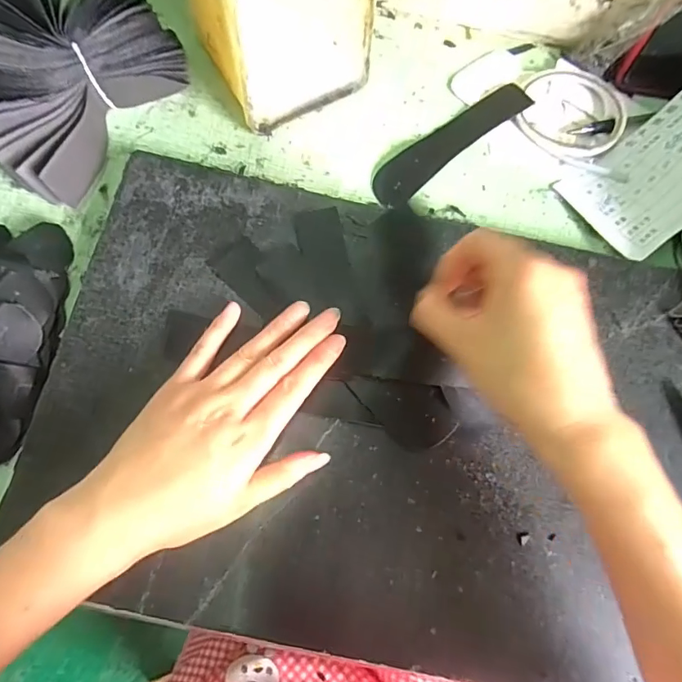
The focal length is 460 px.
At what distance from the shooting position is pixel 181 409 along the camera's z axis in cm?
27.2

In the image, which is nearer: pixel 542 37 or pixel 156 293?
pixel 156 293

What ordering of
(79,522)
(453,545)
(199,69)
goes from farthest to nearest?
1. (199,69)
2. (453,545)
3. (79,522)

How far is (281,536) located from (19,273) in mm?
251

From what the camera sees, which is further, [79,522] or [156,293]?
[156,293]

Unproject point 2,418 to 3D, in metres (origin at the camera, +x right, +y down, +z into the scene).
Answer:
(-0.222, 0.051, 0.302)

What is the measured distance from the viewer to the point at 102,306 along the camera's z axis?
1.030 ft

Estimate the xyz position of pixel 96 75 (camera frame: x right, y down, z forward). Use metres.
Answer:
(-0.187, -0.203, 0.353)

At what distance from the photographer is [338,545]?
11.36 inches

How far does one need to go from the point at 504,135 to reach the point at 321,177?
0.528 ft

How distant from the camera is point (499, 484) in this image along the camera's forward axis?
303 millimetres

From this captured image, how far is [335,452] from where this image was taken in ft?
0.988

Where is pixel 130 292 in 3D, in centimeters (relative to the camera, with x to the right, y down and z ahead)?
(-14.5, -3.4, 31.8)

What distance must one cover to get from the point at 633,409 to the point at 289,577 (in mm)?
257

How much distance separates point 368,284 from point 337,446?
0.113 meters

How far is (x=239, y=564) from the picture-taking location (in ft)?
0.925

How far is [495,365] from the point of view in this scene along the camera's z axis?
23.5cm

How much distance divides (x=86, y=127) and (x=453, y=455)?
13.95 inches

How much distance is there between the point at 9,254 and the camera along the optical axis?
32.2 cm

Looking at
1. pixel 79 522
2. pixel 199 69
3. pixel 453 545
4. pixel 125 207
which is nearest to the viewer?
pixel 79 522

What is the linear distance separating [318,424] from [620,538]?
0.569ft

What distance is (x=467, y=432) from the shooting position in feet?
1.013

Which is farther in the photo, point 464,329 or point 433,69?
point 433,69
